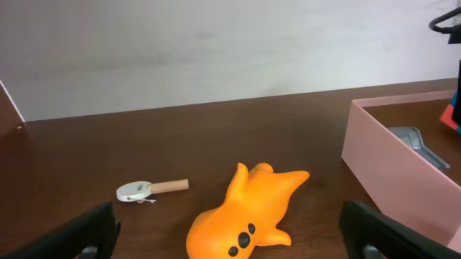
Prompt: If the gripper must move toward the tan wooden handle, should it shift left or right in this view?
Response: left

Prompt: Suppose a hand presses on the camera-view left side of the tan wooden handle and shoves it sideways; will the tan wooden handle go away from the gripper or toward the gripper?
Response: toward the gripper

